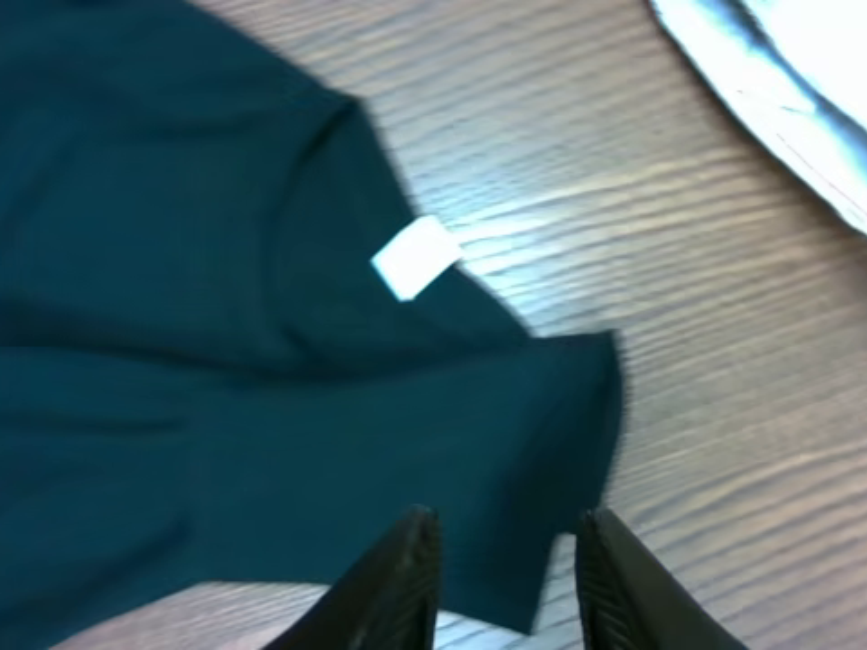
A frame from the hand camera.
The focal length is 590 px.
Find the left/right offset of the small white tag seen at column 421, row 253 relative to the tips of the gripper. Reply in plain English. Measured left/right from the fingertips, the small white tag seen at column 421, row 253 sits 44 millimeters left.
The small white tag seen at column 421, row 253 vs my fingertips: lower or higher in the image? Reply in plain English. In the image, the small white tag seen at column 421, row 253 appears higher than the fingertips.
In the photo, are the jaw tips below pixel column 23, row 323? Yes.
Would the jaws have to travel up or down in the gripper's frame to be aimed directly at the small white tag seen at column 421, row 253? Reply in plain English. For pointing at the small white tag seen at column 421, row 253, the required vertical shift in the gripper frame is down.
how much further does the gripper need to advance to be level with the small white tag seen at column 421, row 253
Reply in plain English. The fingertips would come level with the small white tag seen at column 421, row 253 after a forward move of 212 millimeters.
